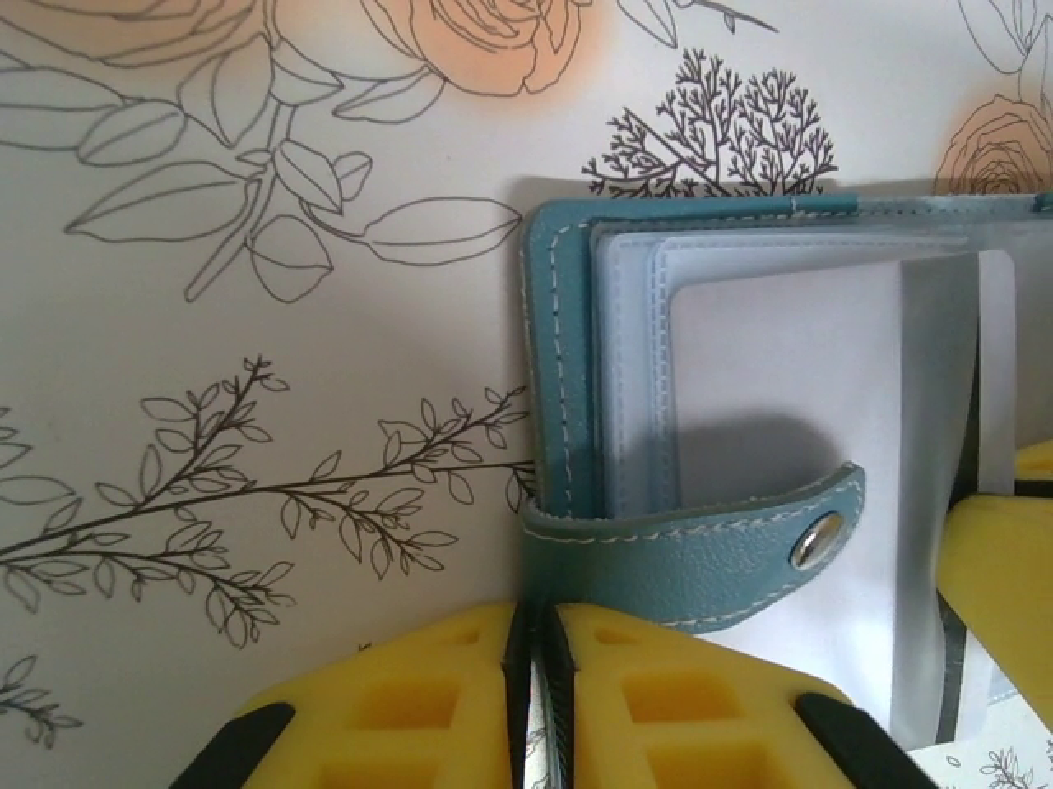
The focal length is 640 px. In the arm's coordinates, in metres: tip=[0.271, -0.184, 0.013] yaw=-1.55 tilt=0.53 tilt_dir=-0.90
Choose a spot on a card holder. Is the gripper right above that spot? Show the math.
Card holder: pixel (652, 538)
Going straight down, the gripper lands at: (544, 629)
Offset right in the image: about 0.010 m
Offset up in the image: about 0.016 m
Image right, in the arm's axes = (cos(yaw), sin(yaw)) = (cos(-1.55), sin(-1.55)) = (0.021, -1.000)
Image up, in the arm's axes = (-sin(yaw), cos(yaw)) = (1.000, 0.021)
Move = offset right * image right + offset up * image up = 0.010 * (0.021, -1.000) + 0.016 * (1.000, 0.021) = (0.016, -0.010) m
Goal = tip + move = (0.271, -0.184) + (0.016, -0.010) = (0.287, -0.194) m
Distance to move = sqrt(0.016^2 + (-0.010)^2) = 0.019 m
Lined up (within 0.02 m)? 0.019 < 0.02, so yes
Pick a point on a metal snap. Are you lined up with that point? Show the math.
Metal snap: pixel (816, 541)
Going straight down, the gripper lands at: (544, 629)
Offset right in the image: about 0.036 m
Offset up in the image: about 0.012 m
Image right, in the arm's axes = (cos(yaw), sin(yaw)) = (cos(-1.55), sin(-1.55)) = (0.021, -1.000)
Image up, in the arm's axes = (-sin(yaw), cos(yaw)) = (1.000, 0.021)
Move = offset right * image right + offset up * image up = 0.036 * (0.021, -1.000) + 0.012 * (1.000, 0.021) = (0.013, -0.036) m
Goal = tip + move = (0.271, -0.184) + (0.013, -0.036) = (0.284, -0.220) m
Distance to move = sqrt(0.013^2 + (-0.036)^2) = 0.038 m
Lined up (within 0.02 m)? 0.038 >= 0.02, so no
